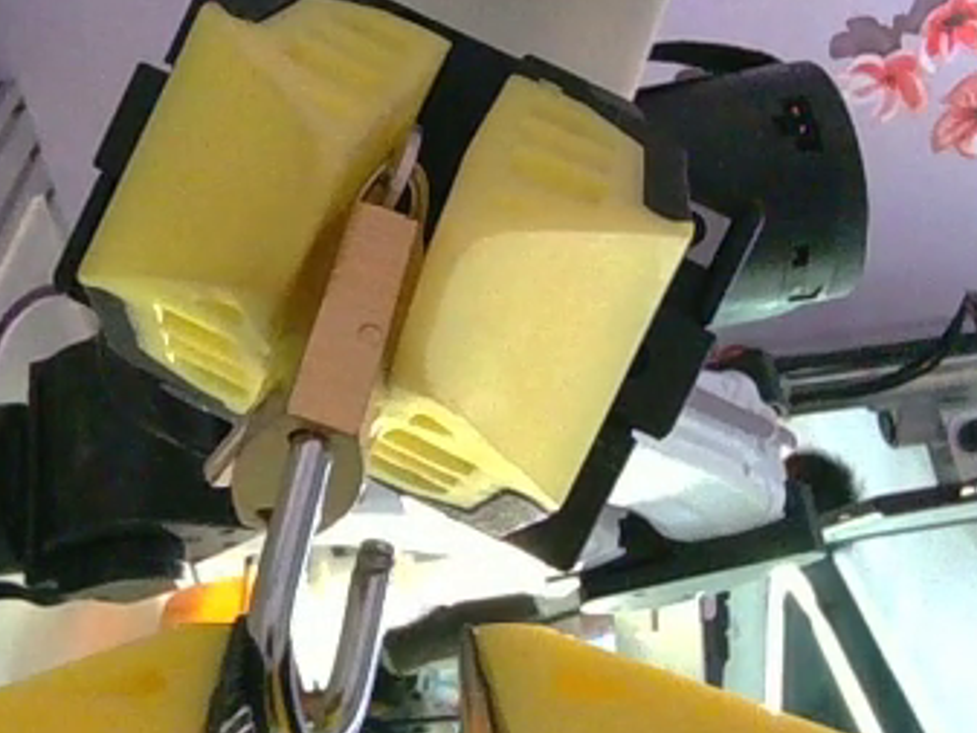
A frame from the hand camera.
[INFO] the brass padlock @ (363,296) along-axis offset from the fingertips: 1.7 cm
